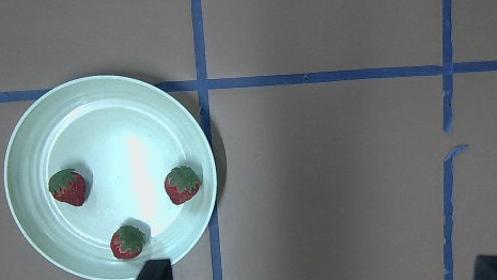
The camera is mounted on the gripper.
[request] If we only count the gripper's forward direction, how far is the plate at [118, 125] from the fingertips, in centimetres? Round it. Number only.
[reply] 32
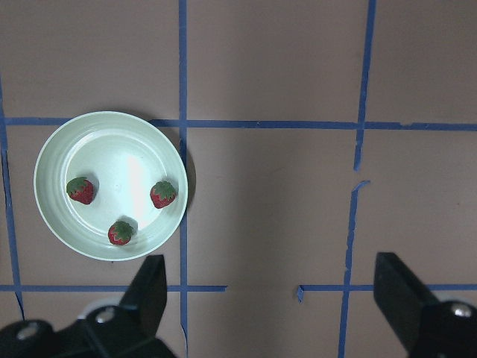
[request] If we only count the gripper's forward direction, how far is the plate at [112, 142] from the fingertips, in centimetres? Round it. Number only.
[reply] 31
